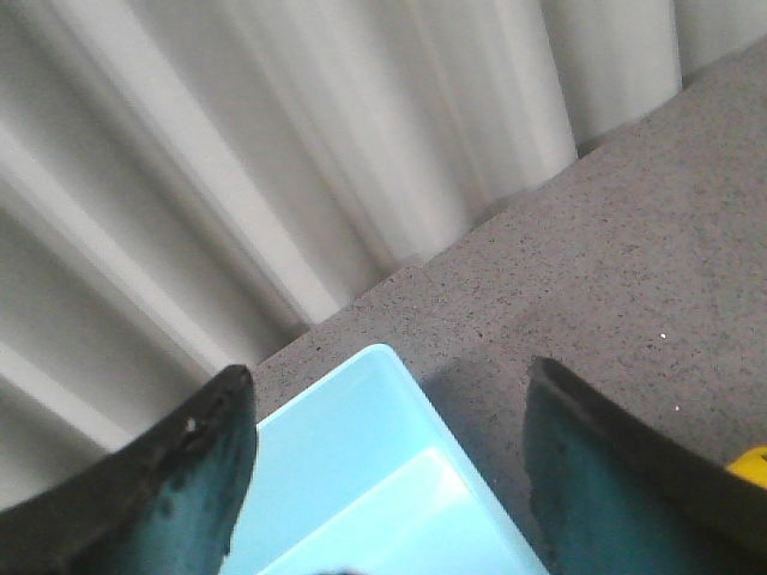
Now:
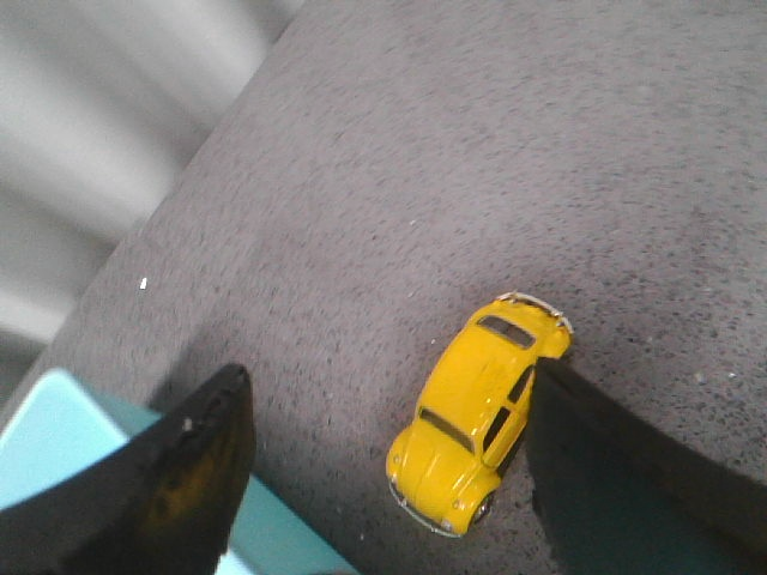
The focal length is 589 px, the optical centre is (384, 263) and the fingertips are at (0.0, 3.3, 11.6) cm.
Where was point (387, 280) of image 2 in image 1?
[654, 388]
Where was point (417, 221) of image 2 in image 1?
[700, 346]
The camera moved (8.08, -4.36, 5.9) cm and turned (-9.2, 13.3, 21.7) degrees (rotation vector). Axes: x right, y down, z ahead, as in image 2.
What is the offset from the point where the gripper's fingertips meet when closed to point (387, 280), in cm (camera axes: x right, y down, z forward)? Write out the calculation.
Match in image 1: (654, 388)
Lens distortion: small
Without the rotation = (654, 388) rotated by (9.2, -13.3, -21.7) degrees = (510, 213)
Disparity in x = 510 - 387 = 123 px
Pixels from centre = 510 - 384 = 126 px
Depth = (focal length * move right - pixels from centre * move ahead) / disparity = (589 * 8.08 - 126 * 5.9) / 123 = (4759.12 - 743.4) / 123 = 4015.72 / 123 = 32.6 cm
Right of the camera = (x - centre x) * depth / focal length = (387 - 384) * 32.6 / 589 = 0.2 cm
Down from the camera = (y - centre y) * depth / focal length = (280 - 263) * 32.6 / 589 = 0.9 cm
Offset = (right, down, depth) - fingertips = (0.2, 0.9, 32.6) - (0.0, 3.3, 11.6) = (0.2, -2.4, 21.0) cm
If I closed now, would that point be between the fingertips? no
